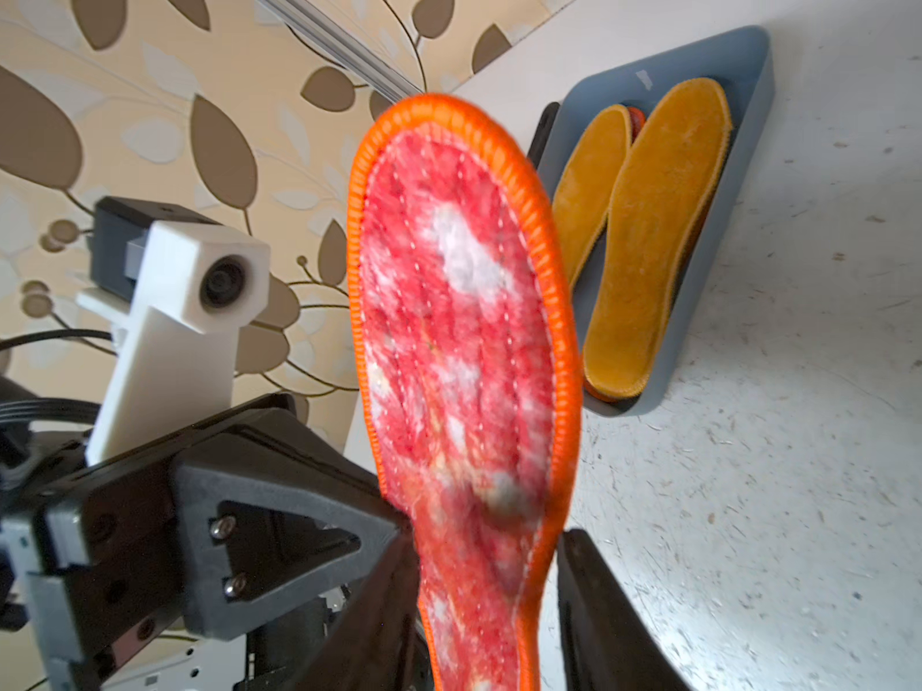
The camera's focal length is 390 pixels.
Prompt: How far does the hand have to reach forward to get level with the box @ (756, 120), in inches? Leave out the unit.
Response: 9.4

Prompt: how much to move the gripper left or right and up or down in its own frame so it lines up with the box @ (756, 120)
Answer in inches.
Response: 7.4 to the right; 3.7 up

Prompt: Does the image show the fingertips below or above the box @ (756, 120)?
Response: below

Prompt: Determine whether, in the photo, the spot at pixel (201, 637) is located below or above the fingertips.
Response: below

